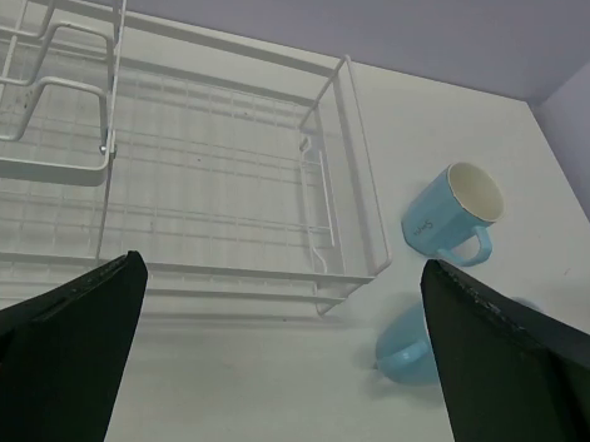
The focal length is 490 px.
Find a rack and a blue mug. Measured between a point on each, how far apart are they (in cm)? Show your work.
Rack: pixel (62, 149), depth ≈ 49.0 cm
Blue mug: pixel (460, 203), depth ≈ 53.3 cm
Gap across the image ≈ 41.7 cm
Depth gap = 53.3 - 49.0 = 4.3 cm
Total distance = sqrt(gap across the image^2 + depth gap^2) = sqrt(41.7^2 + 4.3^2) = 41.9 cm
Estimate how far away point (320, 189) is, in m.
0.610
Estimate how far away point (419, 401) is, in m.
0.516
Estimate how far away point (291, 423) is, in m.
0.449
